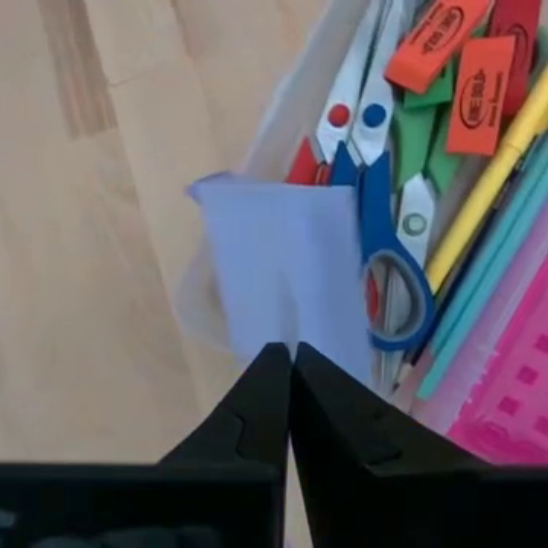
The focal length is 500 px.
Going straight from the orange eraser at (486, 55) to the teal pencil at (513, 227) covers 8 centimeters.
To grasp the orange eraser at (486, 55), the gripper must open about 2 centimeters.
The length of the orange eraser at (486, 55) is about 5 centimeters.
